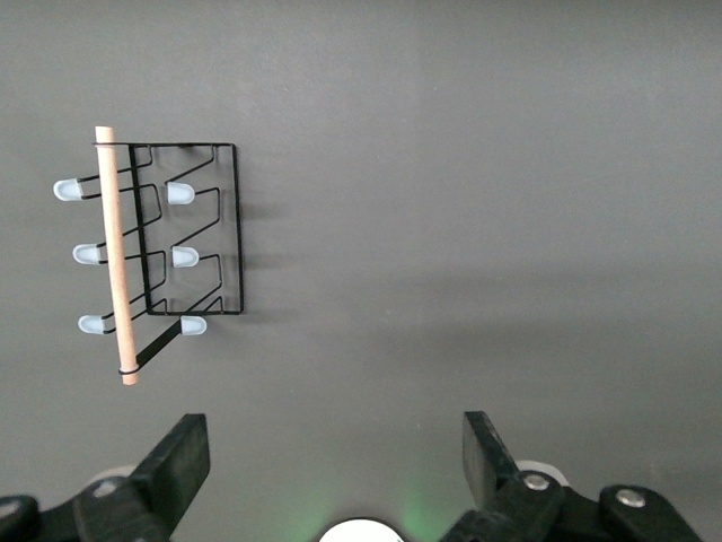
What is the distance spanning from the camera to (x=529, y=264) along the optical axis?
0.581 metres

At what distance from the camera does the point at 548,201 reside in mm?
561

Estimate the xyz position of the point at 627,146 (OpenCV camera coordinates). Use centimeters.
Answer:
(32.9, -16.2, 54.2)

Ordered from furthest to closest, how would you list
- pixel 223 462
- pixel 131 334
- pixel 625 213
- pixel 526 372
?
pixel 223 462 → pixel 526 372 → pixel 625 213 → pixel 131 334

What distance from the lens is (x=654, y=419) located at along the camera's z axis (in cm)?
63.5

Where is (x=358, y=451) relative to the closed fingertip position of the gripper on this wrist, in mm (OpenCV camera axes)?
(1, 200, 490)

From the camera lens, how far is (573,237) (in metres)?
0.572

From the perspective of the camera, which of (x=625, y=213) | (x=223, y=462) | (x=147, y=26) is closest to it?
(x=147, y=26)

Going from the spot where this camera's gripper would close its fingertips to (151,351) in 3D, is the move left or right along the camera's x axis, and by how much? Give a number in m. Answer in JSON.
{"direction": "left", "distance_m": 0.223}

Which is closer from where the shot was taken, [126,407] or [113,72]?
[113,72]

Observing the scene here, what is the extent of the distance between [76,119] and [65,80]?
0.044 m

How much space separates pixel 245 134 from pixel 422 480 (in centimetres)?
55.6

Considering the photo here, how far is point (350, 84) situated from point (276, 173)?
141 millimetres

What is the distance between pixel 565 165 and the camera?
549mm

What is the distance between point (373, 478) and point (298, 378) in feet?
0.653

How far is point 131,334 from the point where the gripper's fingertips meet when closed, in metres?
0.348

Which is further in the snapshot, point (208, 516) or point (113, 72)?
point (208, 516)

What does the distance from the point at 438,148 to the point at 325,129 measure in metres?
0.142

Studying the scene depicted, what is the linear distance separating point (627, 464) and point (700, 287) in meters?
0.283

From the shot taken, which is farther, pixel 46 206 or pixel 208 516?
pixel 208 516

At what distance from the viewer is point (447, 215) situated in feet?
1.856

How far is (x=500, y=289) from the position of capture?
59.0cm

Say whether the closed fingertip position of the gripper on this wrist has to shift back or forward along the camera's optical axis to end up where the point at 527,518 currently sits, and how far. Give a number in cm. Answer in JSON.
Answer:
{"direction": "back", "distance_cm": 7.2}

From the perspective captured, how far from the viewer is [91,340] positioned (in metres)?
0.615

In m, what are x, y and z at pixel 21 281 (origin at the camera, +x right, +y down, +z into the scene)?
(-0.470, 0.008, 0.594)

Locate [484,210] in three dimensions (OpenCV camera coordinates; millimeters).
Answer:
(155, -84, 564)

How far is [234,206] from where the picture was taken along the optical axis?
0.566 m
